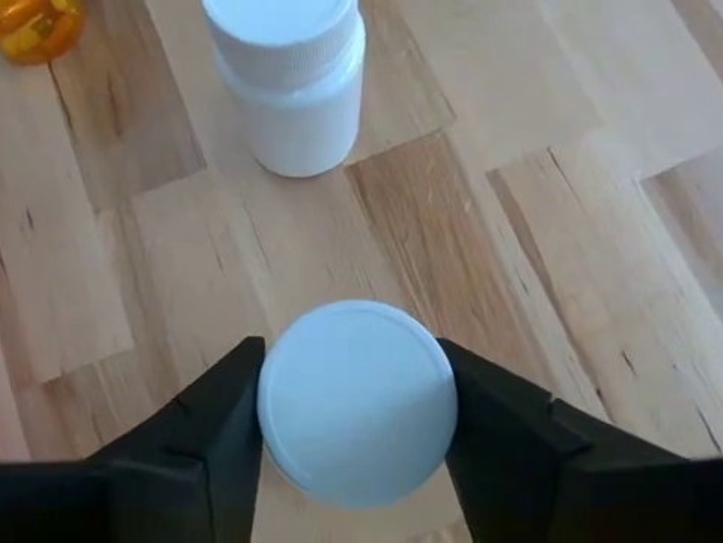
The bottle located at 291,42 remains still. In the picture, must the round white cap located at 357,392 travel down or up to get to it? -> up
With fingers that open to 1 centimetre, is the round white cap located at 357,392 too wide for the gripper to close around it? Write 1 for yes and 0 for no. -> 1
